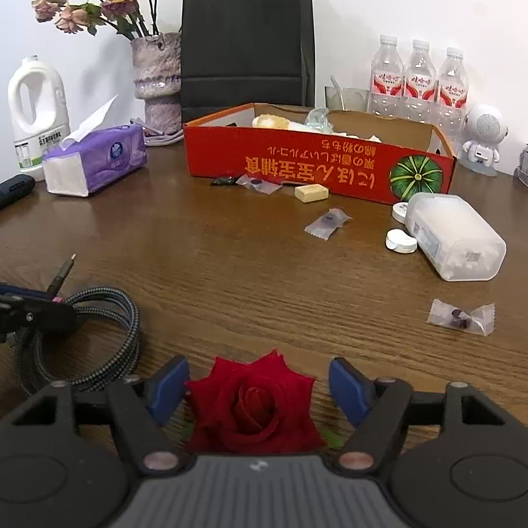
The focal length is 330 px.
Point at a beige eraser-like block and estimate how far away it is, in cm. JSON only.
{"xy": [309, 193], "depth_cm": 34.5}
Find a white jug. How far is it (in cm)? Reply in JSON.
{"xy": [41, 134], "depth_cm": 45.0}
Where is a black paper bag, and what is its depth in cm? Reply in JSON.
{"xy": [247, 44], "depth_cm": 49.0}
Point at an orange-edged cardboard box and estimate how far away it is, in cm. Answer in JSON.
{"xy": [414, 159], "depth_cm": 30.4}
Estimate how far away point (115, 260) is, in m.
0.270
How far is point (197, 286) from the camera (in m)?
0.240
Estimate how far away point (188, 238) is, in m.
0.294
